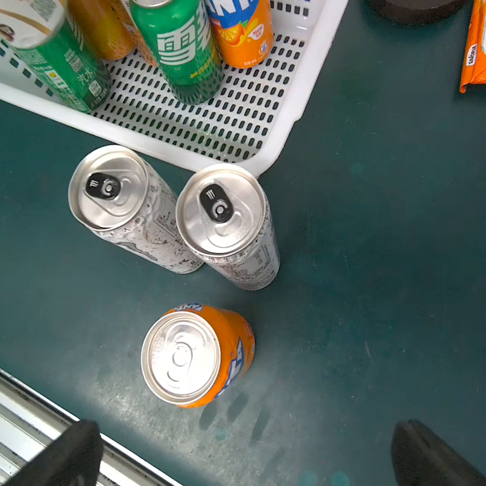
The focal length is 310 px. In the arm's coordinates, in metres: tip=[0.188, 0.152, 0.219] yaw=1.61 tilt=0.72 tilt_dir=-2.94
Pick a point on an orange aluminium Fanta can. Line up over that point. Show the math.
Orange aluminium Fanta can: pixel (199, 343)
Going straight down, the gripper lands at: (272, 378)
Gap right in the picture ≈ -0.041 m
Gap up in the picture ≈ 0.029 m
Picture right, in the arm's axes = (cos(yaw), sin(yaw)) = (cos(1.61), sin(1.61)) = (-0.039, 0.999)
Picture up, in the arm's axes = (-sin(yaw), cos(yaw)) = (-0.999, -0.039)
Move = gap right × picture right + gap up × picture up = -0.041 × (-0.039, 0.999) + 0.029 × (-0.999, -0.039) = (-0.027, -0.042) m
Goal = tip + move = (0.188, 0.152) + (-0.027, -0.042) = (0.161, 0.110) m
Distance to move = √((-0.027)² + (-0.042)²) = 0.050 m
Lined up before the move (within 0.02 m)? 0.050 ≥ 0.02, so no
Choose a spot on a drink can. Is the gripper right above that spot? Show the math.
Drink can: pixel (120, 199)
Going straight down, the gripper lands at: (272, 378)
Gap right in the picture ≈ -0.086 m
Gap up in the picture ≈ 0.110 m
Picture right, in the arm's axes = (cos(yaw), sin(yaw)) = (cos(1.61), sin(1.61)) = (-0.039, 0.999)
Picture up, in the arm's axes = (-sin(yaw), cos(yaw)) = (-0.999, -0.039)
Move = gap right × picture right + gap up × picture up = -0.086 × (-0.039, 0.999) + 0.110 × (-0.999, -0.039) = (-0.107, -0.090) m
Goal = tip + move = (0.188, 0.152) + (-0.107, -0.090) = (0.081, 0.062) m
Distance to move = √((-0.107)² + (-0.090)²) = 0.140 m
Lined up (within 0.02 m)? 0.140 ≥ 0.02, so no
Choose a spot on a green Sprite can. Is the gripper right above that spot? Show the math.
Green Sprite can: pixel (172, 23)
Going straight down, the gripper lands at: (272, 378)
Gap right in the picture ≈ -0.076 m
Gap up in the picture ≈ 0.280 m
Picture right, in the arm's axes = (cos(yaw), sin(yaw)) = (cos(1.61), sin(1.61)) = (-0.039, 0.999)
Picture up, in the arm's axes = (-sin(yaw), cos(yaw)) = (-0.999, -0.039)
Move = gap right × picture right + gap up × picture up = -0.076 × (-0.039, 0.999) + 0.280 × (-0.999, -0.039) = (-0.277, -0.087) m
Goal = tip + move = (0.188, 0.152) + (-0.277, -0.087) = (-0.089, 0.065) m
Distance to move = √((-0.277)² + (-0.087)²) = 0.290 m
Lined up (within 0.02 m)? 0.290 ≥ 0.02, so no
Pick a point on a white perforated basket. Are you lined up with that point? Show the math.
White perforated basket: pixel (233, 129)
Going straight down, the gripper lands at: (272, 378)
Gap right in the picture ≈ -0.040 m
Gap up in the picture ≈ 0.257 m
Picture right, in the arm's axes = (cos(yaw), sin(yaw)) = (cos(1.61), sin(1.61)) = (-0.039, 0.999)
Picture up, in the arm's axes = (-sin(yaw), cos(yaw)) = (-0.999, -0.039)
Move = gap right × picture right + gap up × picture up = -0.040 × (-0.039, 0.999) + 0.257 × (-0.999, -0.039) = (-0.255, -0.050) m
Goal = tip + move = (0.188, 0.152) + (-0.255, -0.050) = (-0.067, 0.102) m
Distance to move = √((-0.255)² + (-0.050)²) = 0.260 m
Lined up (within 0.02 m)? 0.260 ≥ 0.02, so no
